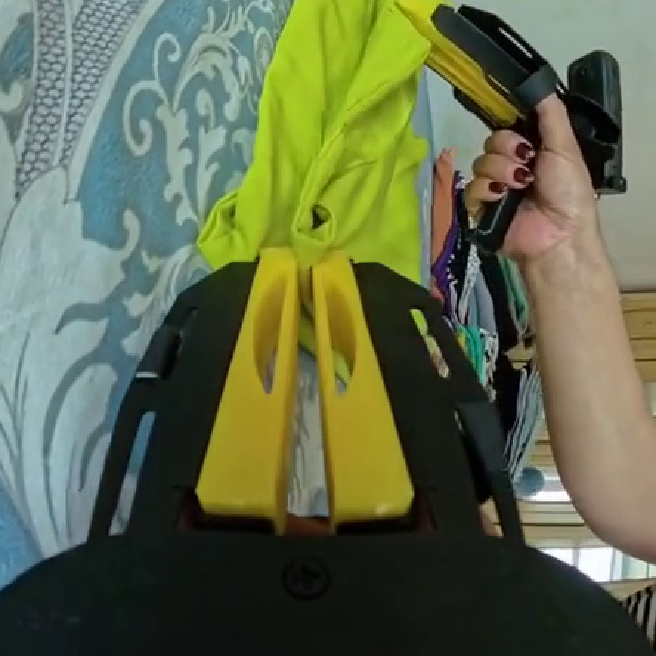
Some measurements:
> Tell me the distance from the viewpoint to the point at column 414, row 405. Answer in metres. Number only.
0.081
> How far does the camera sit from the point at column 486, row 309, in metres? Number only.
1.585
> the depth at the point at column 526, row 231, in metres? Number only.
0.273
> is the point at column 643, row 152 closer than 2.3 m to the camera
yep
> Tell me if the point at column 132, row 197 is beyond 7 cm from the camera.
yep
